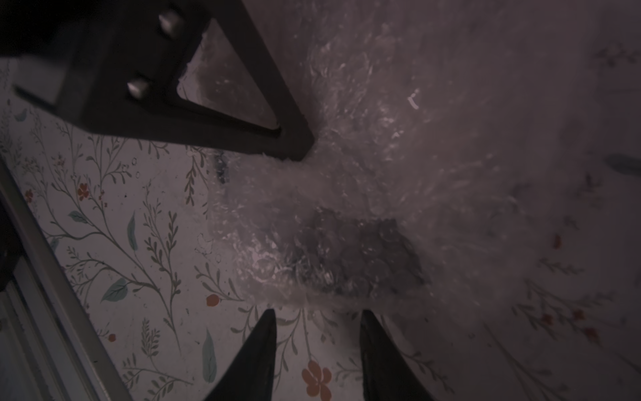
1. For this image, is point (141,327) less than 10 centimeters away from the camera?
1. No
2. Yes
1
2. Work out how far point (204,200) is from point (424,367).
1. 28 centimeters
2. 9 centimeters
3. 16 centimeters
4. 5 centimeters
3
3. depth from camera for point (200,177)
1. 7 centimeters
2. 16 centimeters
2
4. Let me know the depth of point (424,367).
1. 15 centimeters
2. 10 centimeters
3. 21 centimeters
2
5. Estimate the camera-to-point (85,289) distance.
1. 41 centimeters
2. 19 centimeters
2
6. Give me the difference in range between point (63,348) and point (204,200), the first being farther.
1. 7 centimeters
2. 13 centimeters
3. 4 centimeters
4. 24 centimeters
3
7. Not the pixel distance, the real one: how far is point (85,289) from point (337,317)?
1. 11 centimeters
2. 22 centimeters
2
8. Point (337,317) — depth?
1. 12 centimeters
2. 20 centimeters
1
